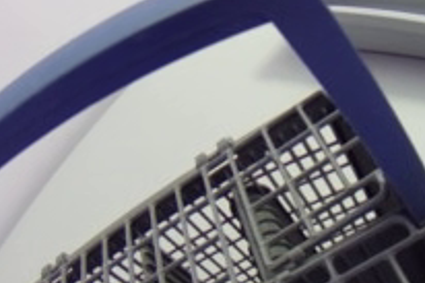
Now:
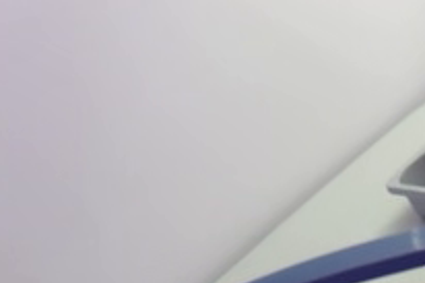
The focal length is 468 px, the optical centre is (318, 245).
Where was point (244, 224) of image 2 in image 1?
hidden
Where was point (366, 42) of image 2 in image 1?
out of view
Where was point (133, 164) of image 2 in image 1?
out of view
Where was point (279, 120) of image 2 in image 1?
out of view
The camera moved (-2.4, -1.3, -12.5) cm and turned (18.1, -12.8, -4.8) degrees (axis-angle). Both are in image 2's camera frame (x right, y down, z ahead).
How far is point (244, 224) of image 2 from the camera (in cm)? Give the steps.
Match in image 1: hidden, so can't triangulate
Depth by eye: about 73.9 cm
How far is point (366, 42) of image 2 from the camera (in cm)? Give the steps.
Match in image 1: out of view, so can't triangulate
Depth by eye: about 78.7 cm
